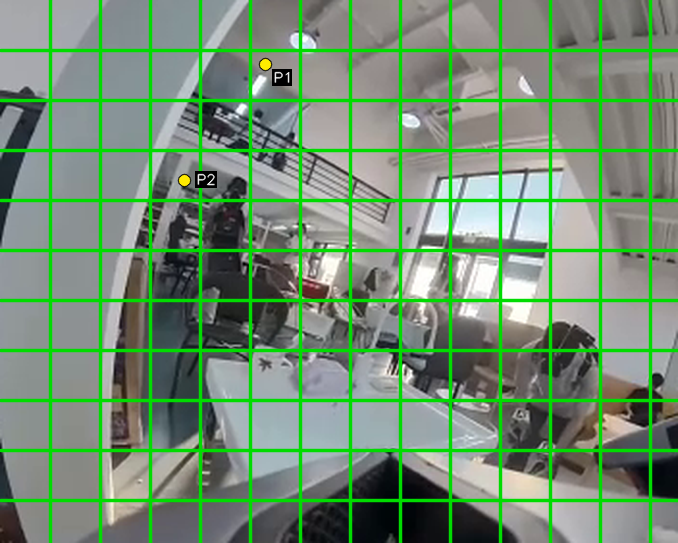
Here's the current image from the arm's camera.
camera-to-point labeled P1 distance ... 19 ft
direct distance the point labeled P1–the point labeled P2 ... 10 ft
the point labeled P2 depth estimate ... 18 ft
